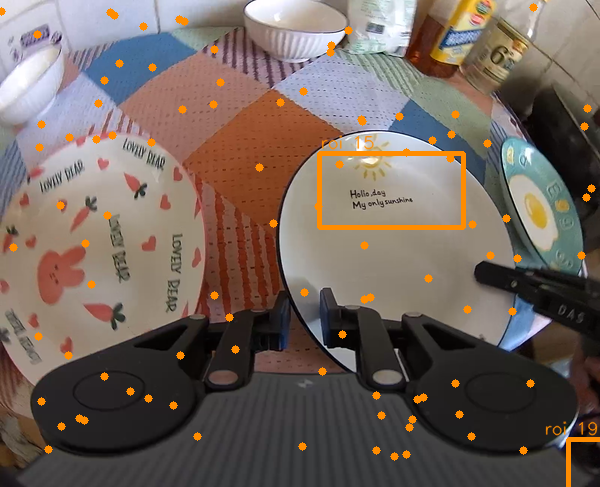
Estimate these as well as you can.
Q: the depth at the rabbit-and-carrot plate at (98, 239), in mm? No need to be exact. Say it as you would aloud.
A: one hundred seventy-one millimetres
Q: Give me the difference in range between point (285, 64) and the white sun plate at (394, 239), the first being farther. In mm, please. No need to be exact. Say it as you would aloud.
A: eighty-six millimetres
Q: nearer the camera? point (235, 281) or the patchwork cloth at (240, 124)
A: point (235, 281)
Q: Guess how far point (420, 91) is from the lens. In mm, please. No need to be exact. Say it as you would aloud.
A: three hundred twenty millimetres
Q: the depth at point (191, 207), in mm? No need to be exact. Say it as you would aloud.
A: one hundred seventy millimetres
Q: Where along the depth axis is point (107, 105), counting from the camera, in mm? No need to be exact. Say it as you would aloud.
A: two hundred twenty-six millimetres
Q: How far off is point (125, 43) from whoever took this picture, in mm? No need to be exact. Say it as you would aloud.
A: two hundred sixty-four millimetres
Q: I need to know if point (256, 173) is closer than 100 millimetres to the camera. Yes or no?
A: no
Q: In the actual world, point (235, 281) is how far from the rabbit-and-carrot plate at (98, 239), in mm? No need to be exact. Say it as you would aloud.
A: one hundred thirteen millimetres
